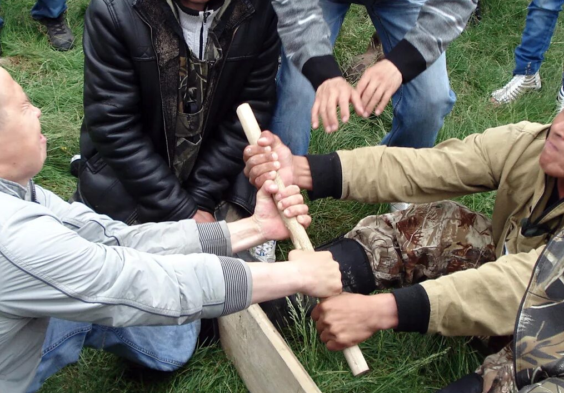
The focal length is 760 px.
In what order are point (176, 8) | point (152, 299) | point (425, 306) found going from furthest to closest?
point (176, 8), point (425, 306), point (152, 299)

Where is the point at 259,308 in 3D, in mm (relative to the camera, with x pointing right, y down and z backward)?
(-82, 398, -2699)

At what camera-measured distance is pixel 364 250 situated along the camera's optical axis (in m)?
2.97

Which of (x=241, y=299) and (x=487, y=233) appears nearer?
(x=241, y=299)

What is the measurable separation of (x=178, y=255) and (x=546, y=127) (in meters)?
1.41

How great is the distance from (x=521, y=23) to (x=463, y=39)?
2.24 feet

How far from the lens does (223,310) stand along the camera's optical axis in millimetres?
2115

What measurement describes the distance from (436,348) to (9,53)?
121 inches

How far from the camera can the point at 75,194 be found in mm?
3404

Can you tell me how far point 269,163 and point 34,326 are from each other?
1.05m

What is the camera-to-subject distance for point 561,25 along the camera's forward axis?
18.6ft

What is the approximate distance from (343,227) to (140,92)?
1125 mm

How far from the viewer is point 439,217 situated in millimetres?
2991

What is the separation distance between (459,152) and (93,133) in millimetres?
1429

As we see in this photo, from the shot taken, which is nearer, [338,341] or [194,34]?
[338,341]

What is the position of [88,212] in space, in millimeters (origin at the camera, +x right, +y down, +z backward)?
(-644, 54, -2505)

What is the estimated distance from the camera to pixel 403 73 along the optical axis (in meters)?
3.01

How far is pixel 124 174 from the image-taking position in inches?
121

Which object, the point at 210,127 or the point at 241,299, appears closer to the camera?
the point at 241,299

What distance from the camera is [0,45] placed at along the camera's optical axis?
4.48 metres

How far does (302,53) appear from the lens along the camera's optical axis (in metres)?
3.02

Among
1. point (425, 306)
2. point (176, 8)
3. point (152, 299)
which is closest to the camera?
point (152, 299)

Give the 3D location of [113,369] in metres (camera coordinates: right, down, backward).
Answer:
(-0.62, 0.63, -2.77)
